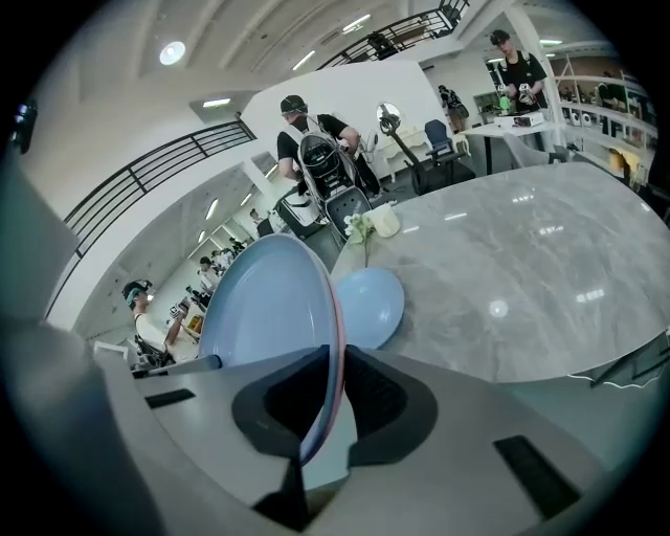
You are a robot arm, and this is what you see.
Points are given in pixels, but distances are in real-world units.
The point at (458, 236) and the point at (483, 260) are 10.9 centimetres apart.
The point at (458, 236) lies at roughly 36.6 centimetres from the camera.
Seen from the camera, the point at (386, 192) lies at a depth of 283.0 centimetres.
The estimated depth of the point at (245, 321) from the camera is 18.4 centimetres.
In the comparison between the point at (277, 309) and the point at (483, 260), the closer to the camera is the point at (277, 309).
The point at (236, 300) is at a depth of 20.1 centimetres.
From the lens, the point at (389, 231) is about 53.6 centimetres away.
